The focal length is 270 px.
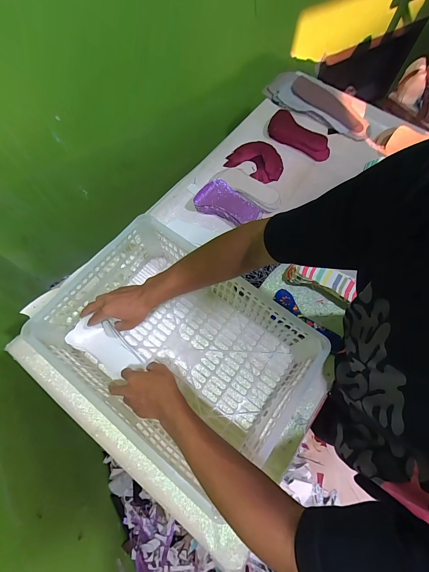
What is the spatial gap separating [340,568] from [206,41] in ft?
3.29

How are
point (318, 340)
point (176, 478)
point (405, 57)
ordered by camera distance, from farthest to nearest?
point (405, 57), point (318, 340), point (176, 478)

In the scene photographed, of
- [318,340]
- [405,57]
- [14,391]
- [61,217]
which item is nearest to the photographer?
[318,340]

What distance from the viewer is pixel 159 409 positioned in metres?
0.41

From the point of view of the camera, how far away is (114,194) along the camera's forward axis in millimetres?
1111

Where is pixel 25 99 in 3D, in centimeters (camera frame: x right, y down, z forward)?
(-52.0, -51.6, 74.5)

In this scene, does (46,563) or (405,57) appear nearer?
(46,563)

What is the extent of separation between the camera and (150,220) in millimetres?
544

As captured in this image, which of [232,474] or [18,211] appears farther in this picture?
[18,211]

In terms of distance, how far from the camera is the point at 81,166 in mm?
959

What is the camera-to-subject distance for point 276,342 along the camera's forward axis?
0.59 m

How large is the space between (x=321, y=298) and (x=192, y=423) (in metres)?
0.41

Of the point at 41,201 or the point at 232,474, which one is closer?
the point at 232,474

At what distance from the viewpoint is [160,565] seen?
2.946ft

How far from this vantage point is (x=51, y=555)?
2.029 ft

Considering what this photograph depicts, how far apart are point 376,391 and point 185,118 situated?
124.2 centimetres

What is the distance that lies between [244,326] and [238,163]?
1.531ft

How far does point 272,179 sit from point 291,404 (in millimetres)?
576

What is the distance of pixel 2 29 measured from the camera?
60.1 cm

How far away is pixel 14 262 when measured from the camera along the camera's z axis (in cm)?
112.5

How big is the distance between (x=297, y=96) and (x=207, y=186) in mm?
433

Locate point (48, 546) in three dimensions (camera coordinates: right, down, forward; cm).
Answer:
(-38.0, 59.8, 61.9)

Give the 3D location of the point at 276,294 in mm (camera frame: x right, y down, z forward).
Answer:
(145, 20, 634)
